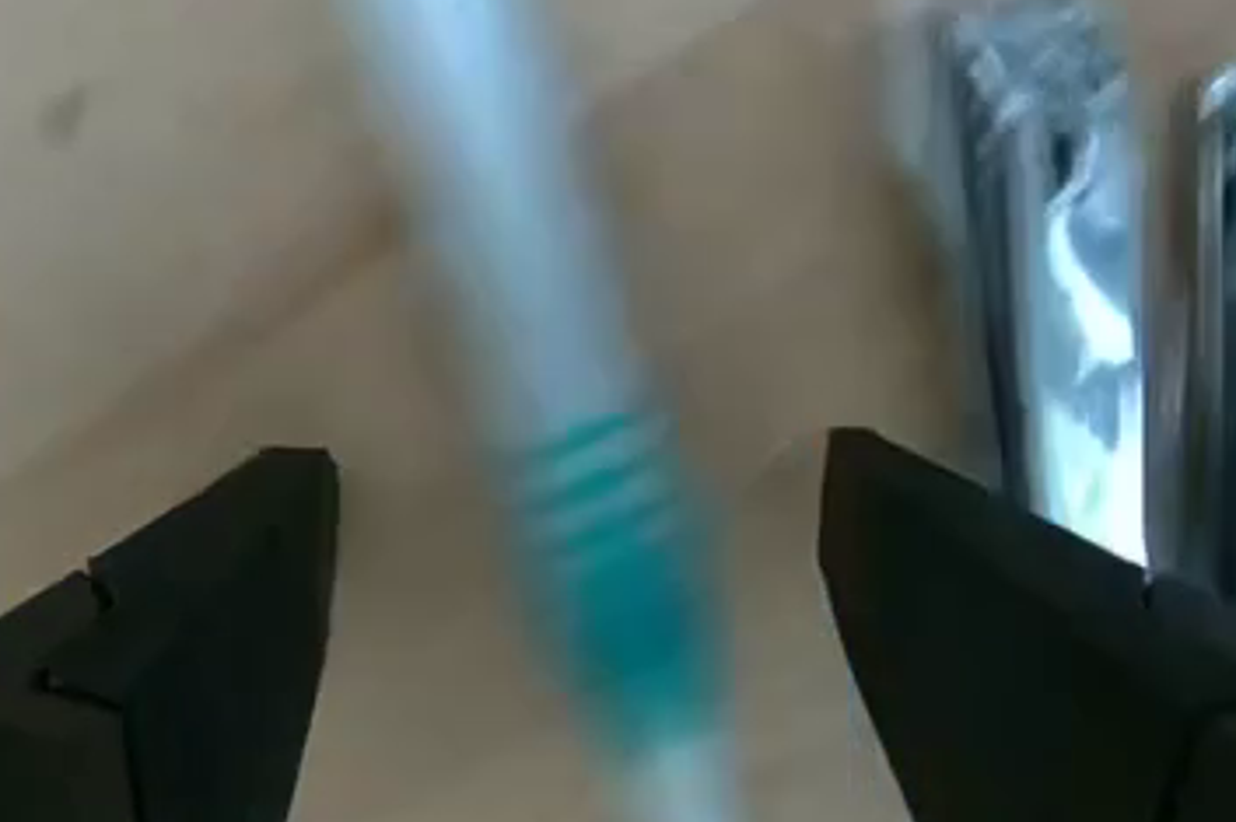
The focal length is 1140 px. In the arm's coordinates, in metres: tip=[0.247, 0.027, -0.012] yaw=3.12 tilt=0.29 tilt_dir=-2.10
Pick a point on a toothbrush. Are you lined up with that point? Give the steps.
Toothbrush: pixel (579, 487)
Going straight down, the gripper lands at: (569, 467)
Error right in the picture ≈ -0.002 m
Error up in the picture ≈ 0.001 m
Picture right, in the arm's axes = (cos(yaw), sin(yaw)) = (cos(3.12), sin(3.12)) = (-1.000, 0.022)
Picture up, in the arm's axes = (-sin(yaw), cos(yaw)) = (-0.022, -1.000)
Move = error right × picture right + error up × picture up = -0.002 × (-1.000, 0.022) + 0.001 × (-0.022, -1.000) = (0.002, -0.001) m
Goal = tip + move = (0.247, 0.027) + (0.002, -0.001) = (0.249, 0.026) m
Length of the move = √(0.002² + (-0.001)²) = 0.002 m
Lined up (within 0.02 m)? 0.002 < 0.02, so yes
